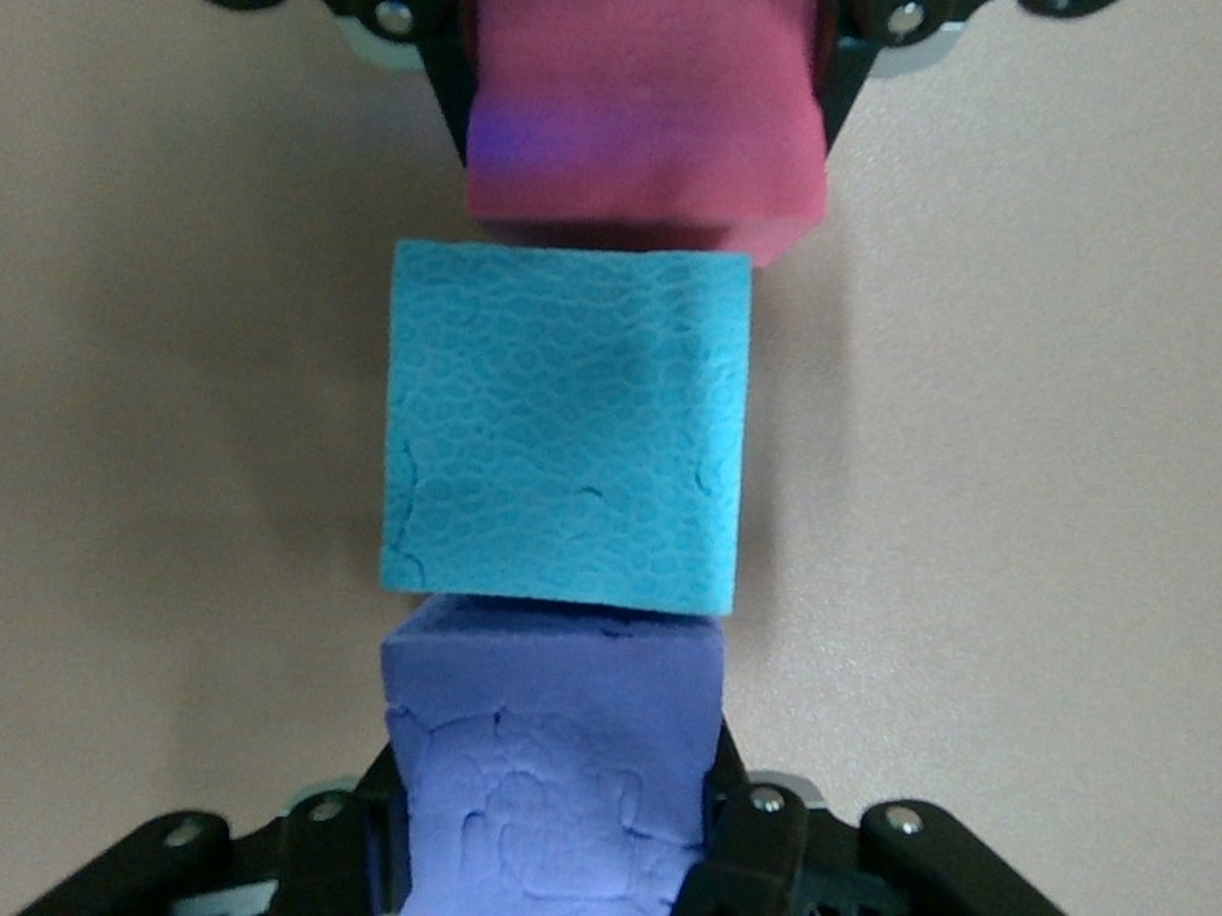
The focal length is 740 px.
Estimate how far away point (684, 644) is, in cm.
11.7
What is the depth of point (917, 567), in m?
0.177
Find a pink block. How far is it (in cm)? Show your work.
Location: (638, 124)
Edge pixels: (470, 132), (821, 132)
Size in the image = 821 - 470 = 351 px
Real size: about 5.7 cm
Distance from the camera = focal length * real size / size in the image = 740 * 5.7 / 351 = 12.0 cm
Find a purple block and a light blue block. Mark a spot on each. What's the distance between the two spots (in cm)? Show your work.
Purple block: at (554, 726), depth: about 11.9 cm
Light blue block: at (569, 382), depth: about 11.9 cm
Difference in the image plane: about 5.5 cm
Depth difference = 11.9 - 11.9 = 0.0 cm
Total distance = sqrt(difference in the image plane^2 + depth difference^2) = sqrt(5.5^2 + 0.0^2) = 5.5 cm
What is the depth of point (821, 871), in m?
0.103
